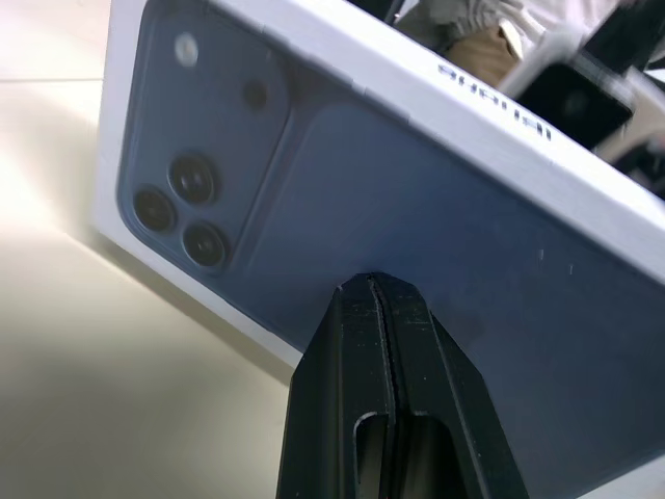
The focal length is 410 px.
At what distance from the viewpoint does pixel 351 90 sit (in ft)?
0.280

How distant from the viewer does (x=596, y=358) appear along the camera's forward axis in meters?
0.093

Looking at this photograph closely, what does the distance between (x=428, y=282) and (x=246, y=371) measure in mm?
91

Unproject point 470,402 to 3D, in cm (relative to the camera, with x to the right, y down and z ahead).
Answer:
(2.1, 2.3, 6.1)

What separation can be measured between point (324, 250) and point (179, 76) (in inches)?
2.19

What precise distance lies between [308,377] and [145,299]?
121 mm

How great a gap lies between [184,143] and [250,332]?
64 millimetres

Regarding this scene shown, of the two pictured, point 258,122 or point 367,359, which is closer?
point 367,359

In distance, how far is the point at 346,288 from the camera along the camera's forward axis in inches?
3.33

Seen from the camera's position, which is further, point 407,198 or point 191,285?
point 191,285

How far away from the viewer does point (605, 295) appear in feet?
0.284

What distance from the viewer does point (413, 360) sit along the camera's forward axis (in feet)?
0.212

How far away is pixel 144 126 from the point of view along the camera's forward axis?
0.364 ft

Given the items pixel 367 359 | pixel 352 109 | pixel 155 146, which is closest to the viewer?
pixel 367 359

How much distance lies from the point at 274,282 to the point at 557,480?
0.094 meters

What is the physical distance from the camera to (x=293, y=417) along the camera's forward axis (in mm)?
62

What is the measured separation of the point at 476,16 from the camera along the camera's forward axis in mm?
762

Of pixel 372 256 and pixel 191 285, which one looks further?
pixel 191 285

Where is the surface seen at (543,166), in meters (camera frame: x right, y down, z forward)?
(0.042, -0.017, 0.080)

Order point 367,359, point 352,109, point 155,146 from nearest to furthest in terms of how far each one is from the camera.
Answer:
point 367,359
point 352,109
point 155,146

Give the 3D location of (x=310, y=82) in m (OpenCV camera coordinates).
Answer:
(-0.005, -0.036, 0.088)

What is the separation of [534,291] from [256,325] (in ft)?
0.270

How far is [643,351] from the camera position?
89 millimetres
